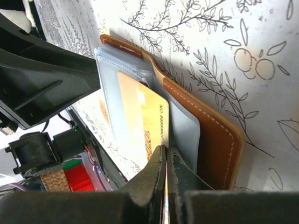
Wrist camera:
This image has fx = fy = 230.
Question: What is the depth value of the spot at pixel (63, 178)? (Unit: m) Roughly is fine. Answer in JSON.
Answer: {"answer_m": 0.89}

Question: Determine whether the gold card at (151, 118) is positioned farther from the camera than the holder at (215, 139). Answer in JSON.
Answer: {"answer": true}

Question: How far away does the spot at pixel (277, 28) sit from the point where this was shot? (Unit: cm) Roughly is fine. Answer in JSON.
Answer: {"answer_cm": 8}

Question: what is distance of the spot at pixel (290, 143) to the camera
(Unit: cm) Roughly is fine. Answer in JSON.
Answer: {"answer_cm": 9}

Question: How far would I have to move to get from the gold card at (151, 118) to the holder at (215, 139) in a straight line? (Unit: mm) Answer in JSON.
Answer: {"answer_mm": 47}

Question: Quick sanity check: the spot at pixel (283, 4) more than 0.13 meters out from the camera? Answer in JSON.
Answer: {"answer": false}

